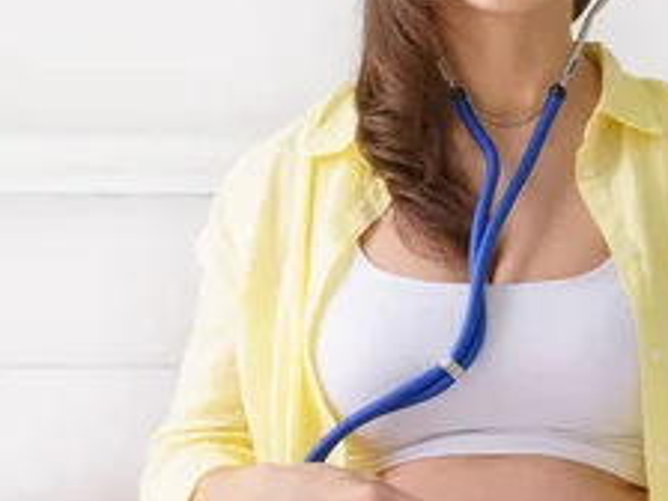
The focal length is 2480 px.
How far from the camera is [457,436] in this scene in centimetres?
182

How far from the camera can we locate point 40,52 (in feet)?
9.61

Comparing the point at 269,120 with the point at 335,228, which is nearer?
the point at 335,228

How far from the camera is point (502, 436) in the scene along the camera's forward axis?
1805 mm

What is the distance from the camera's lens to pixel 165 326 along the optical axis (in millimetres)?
2790

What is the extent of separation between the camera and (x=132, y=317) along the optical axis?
2.80 m

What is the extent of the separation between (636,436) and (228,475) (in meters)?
0.30

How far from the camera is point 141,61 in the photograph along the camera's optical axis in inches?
115

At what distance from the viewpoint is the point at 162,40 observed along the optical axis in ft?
9.57

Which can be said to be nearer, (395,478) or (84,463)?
(395,478)

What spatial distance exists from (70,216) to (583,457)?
1128mm

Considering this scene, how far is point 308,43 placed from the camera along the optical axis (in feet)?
9.55

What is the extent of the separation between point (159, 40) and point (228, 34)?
0.08 meters

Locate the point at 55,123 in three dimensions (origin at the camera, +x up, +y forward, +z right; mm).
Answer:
(150, 2916, -329)

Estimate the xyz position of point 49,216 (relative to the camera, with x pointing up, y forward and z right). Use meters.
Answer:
(0.04, 2.82, -0.32)

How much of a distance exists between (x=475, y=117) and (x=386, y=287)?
0.55 feet

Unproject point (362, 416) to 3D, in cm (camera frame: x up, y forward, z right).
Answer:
(-12, 178, 2)

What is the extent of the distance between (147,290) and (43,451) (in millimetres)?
216

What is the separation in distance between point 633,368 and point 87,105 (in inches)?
49.0

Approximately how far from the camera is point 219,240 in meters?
1.98
